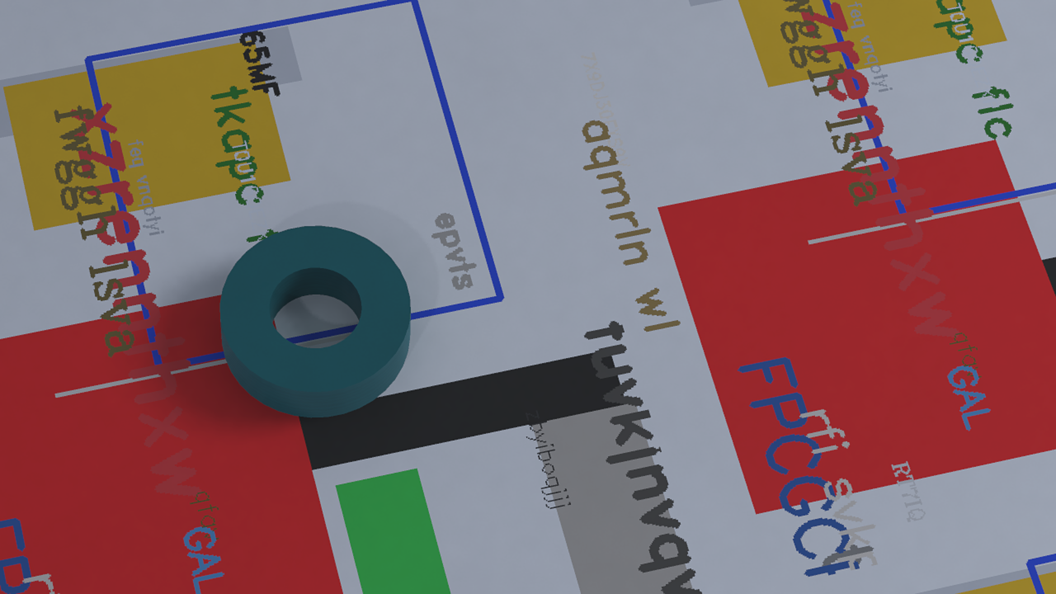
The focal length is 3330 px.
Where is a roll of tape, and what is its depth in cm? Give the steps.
Location: (323, 369)
Edges: (315, 226), (315, 417)
Apparent size = 417 - 226 = 191 px
Physical size ≈ 6.9 cm
Depth = focal length · physical size / apparent size = 3330 · 6.9 / 191 = 120.3 cm
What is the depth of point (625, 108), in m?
1.220
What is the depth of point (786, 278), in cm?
118.8
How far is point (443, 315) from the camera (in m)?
1.174
